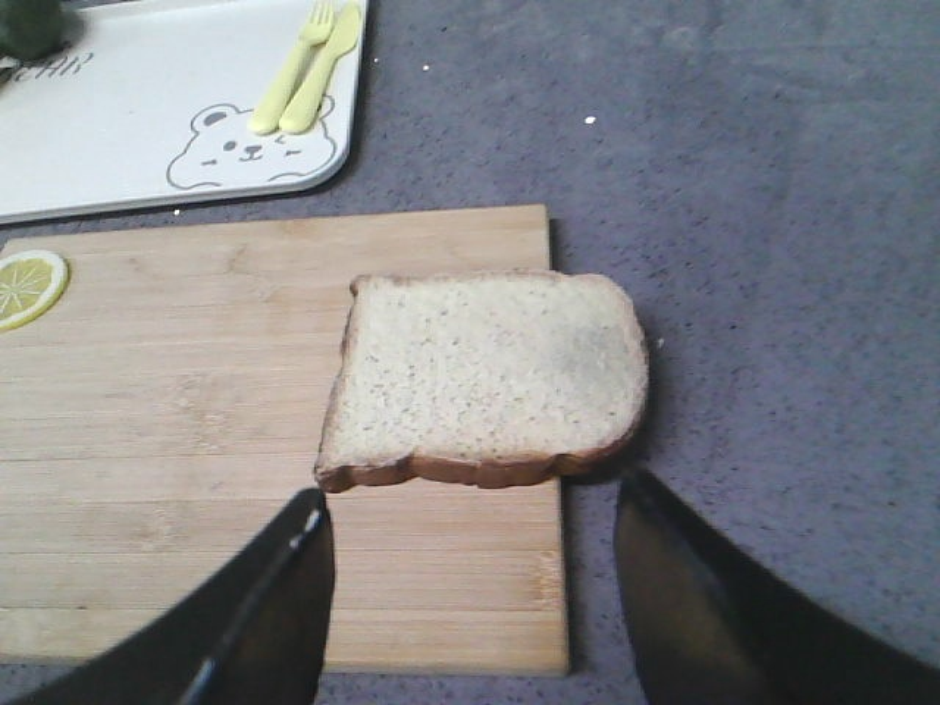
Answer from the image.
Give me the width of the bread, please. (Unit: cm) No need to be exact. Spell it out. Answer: Fourteen centimetres
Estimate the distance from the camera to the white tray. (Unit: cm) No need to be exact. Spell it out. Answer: Fifty-three centimetres
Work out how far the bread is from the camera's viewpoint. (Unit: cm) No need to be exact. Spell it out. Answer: Thirty-two centimetres
